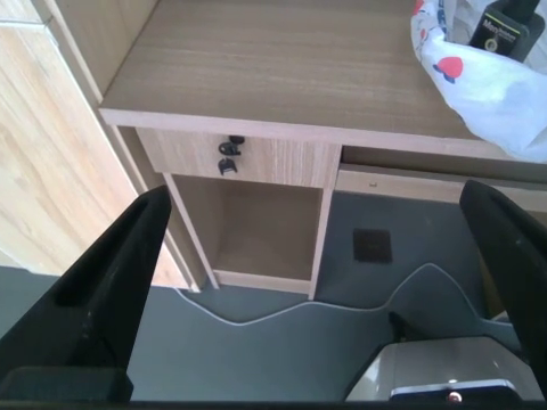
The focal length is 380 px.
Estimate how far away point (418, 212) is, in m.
1.22
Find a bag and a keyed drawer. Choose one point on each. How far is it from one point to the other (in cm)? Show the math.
Bag: at (513, 100), depth ~ 39.6 cm
Keyed drawer: at (287, 163), depth ~ 55.0 cm
Difference in the image plane ~ 24.1 cm
Depth difference = 55.0 - 39.6 = 15.4 cm
Distance = sqrt(difference in the image plane**2 + depth difference**2) = sqrt(24.1**2 + 15.4**2) = 28.6 cm
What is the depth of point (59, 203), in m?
0.69
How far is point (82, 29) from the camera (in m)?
0.44
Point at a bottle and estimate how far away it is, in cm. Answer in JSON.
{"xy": [511, 27], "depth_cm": 42.3}
